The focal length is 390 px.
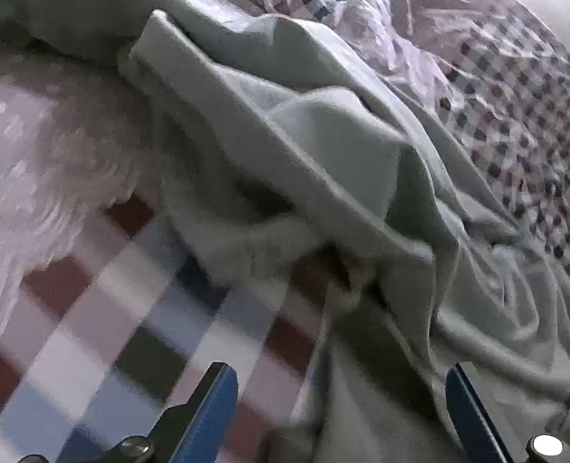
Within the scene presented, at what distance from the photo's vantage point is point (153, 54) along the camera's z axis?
0.17 m

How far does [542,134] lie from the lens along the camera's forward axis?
69.6 centimetres

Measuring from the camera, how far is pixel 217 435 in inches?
3.59

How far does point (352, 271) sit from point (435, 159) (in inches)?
7.33

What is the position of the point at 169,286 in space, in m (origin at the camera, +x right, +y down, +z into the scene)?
(-0.052, 0.023, 0.165)

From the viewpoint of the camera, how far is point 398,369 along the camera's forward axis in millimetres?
192

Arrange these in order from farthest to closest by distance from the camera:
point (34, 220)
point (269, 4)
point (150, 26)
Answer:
point (269, 4) → point (150, 26) → point (34, 220)

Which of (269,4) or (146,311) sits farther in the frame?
(269,4)

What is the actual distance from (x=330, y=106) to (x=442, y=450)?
197 mm

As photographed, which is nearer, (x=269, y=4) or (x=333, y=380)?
(x=333, y=380)

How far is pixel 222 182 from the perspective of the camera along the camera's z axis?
19.3 centimetres

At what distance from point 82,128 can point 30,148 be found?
3.6 centimetres

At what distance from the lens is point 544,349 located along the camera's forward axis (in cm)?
31.8

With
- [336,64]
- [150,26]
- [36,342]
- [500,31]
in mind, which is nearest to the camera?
[36,342]

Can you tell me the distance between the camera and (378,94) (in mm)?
278

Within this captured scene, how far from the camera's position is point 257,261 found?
0.18 metres

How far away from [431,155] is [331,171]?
0.20 meters

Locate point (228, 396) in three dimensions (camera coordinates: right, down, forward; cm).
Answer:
(-1.8, 4.7, 10.4)

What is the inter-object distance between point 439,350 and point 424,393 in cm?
7.4

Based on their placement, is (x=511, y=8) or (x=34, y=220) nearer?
(x=34, y=220)

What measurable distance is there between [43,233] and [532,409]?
0.37 meters

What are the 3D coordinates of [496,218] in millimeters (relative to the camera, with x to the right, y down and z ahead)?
(258, -21, 424)

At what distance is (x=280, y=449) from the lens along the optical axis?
0.14 m
